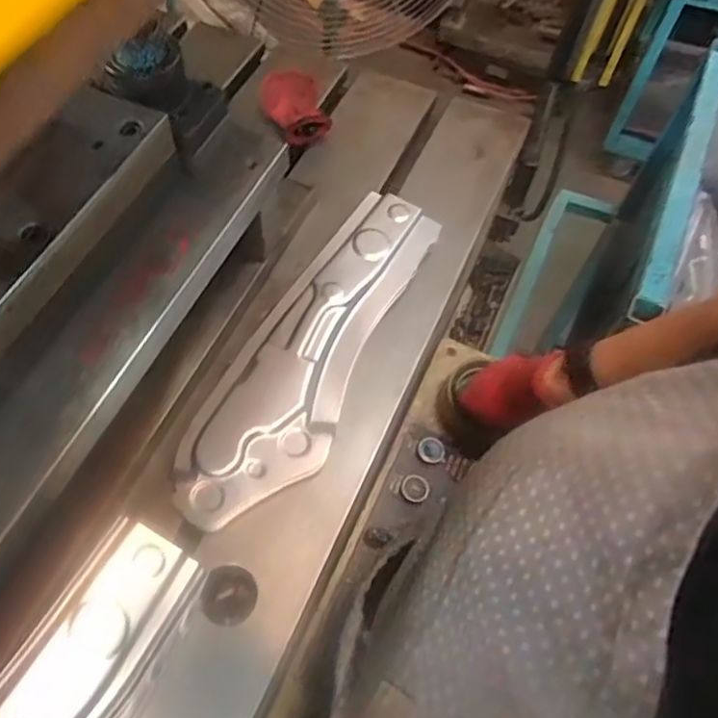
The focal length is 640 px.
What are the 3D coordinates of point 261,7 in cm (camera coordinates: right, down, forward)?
(-39.7, -139.6, 249.8)

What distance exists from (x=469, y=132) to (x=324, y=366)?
16.83 inches

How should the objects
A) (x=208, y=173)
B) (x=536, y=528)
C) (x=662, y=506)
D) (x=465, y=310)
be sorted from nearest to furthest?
1. (x=662, y=506)
2. (x=536, y=528)
3. (x=208, y=173)
4. (x=465, y=310)

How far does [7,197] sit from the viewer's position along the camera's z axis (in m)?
0.479

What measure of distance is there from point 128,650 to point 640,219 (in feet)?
4.275

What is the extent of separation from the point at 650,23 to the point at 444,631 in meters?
2.349

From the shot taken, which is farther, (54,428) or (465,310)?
(465,310)

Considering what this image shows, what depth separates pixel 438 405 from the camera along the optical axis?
71.7 centimetres

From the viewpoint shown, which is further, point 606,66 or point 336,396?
point 606,66

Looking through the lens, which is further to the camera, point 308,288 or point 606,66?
point 606,66

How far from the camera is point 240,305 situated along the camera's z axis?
69.0 centimetres

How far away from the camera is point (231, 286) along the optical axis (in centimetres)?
69.3

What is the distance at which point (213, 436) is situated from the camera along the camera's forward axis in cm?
61.2

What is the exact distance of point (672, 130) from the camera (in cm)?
117.9

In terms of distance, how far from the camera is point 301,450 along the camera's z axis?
614mm

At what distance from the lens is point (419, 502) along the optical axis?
2.231 feet

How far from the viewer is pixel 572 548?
0.788 ft

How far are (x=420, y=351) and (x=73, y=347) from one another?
358 mm

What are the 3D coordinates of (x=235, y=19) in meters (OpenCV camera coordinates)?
(-0.500, -1.349, 2.494)

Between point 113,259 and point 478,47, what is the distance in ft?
8.292

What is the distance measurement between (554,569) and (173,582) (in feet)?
1.148

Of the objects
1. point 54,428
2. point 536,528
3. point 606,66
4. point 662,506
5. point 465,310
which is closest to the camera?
point 662,506

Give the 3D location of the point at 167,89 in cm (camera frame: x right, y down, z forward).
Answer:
(-17.5, -24.4, 56.2)
